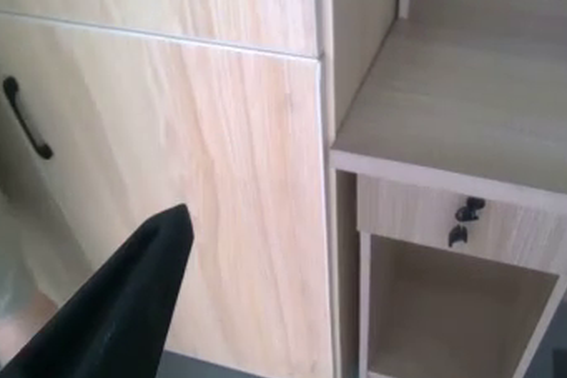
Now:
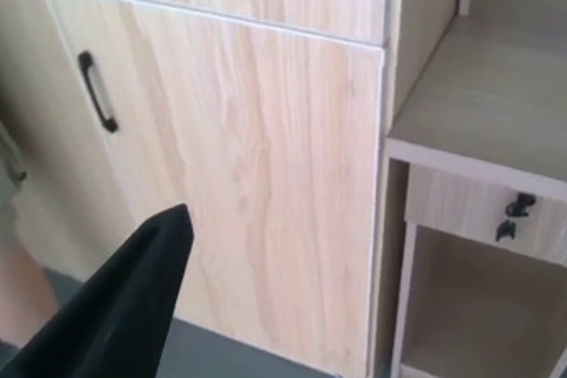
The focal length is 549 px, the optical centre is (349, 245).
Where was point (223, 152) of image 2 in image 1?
[166, 173]
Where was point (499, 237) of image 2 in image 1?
[452, 242]
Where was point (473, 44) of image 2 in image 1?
[414, 47]
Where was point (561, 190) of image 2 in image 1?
[509, 193]
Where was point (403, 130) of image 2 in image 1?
[347, 140]
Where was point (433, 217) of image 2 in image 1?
[385, 225]
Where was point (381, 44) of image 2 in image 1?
[316, 55]
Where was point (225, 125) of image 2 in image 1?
[165, 146]
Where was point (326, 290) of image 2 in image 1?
[285, 305]
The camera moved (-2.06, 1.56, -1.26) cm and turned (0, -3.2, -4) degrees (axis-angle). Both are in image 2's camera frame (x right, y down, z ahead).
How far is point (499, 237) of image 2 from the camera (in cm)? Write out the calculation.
Same point in image 1: (452, 242)
Lens distortion: small
Corrected for the turn = (452, 242) rotated by (0, 3.2, 4) degrees = (484, 250)
Disparity in x = 484 - 499 = -15 px
Pixels from centre = 484 - 349 = 135 px
Depth = (focal length * move right - pixels from centre * move ahead) / disparity = (549 * (-2.06) - 135 * (-1.26)) / (-15) = (-1130.94 - (-170.1)) / (-15) = -960.84 / (-15) = 64.1 cm
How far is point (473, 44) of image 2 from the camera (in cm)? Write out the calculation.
Same point in image 1: (414, 47)
Lens distortion: small
Corrected for the turn = (414, 47) rotated by (0, 3.2, 4) degrees = (459, 51)
Disparity in x = 459 - 473 = -14 px
Pixels from centre = 459 - 349 = 110 px
Depth = (focal length * move right - pixels from centre * move ahead) / disparity = (549 * (-2.06) - 110 * (-1.26)) / (-14) = (-1130.94 - (-138.6)) / (-14) = -992.34 / (-14) = 70.9 cm
